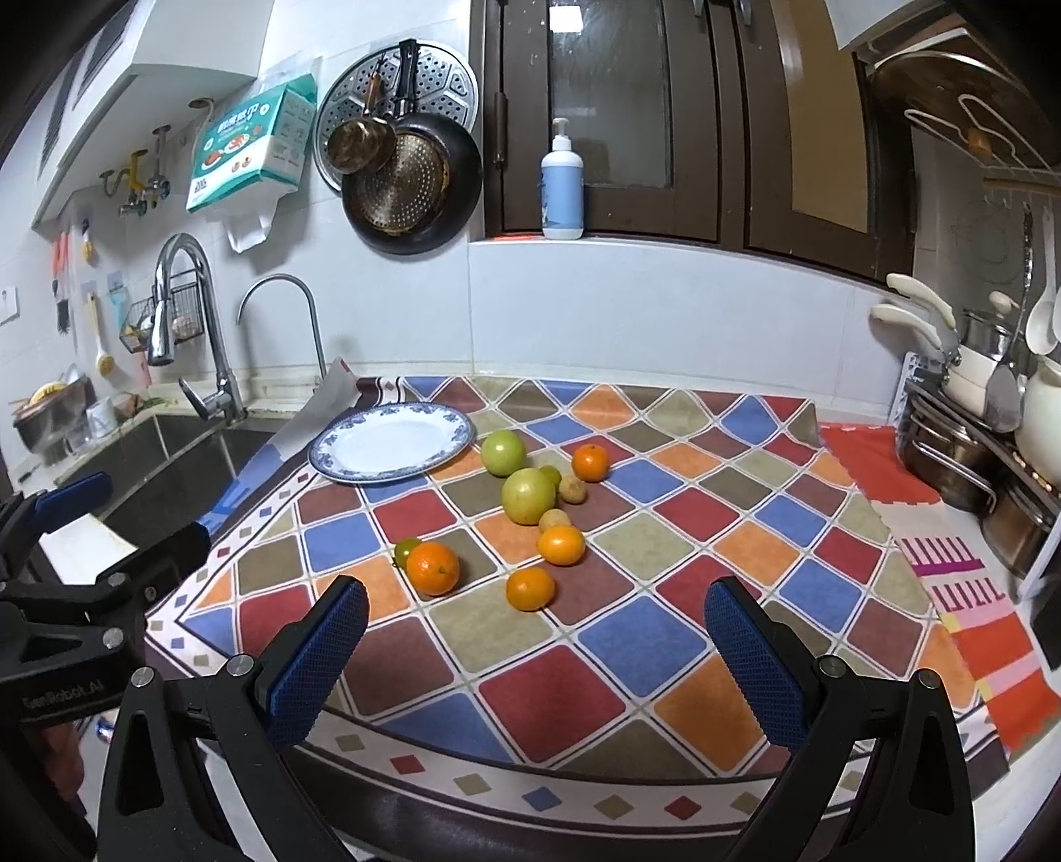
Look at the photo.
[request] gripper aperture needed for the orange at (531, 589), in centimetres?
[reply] 3.8 cm wide.
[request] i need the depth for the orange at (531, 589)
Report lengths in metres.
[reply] 0.279 m.
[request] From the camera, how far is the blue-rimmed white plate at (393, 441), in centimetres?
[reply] It's about 51.8 cm away.
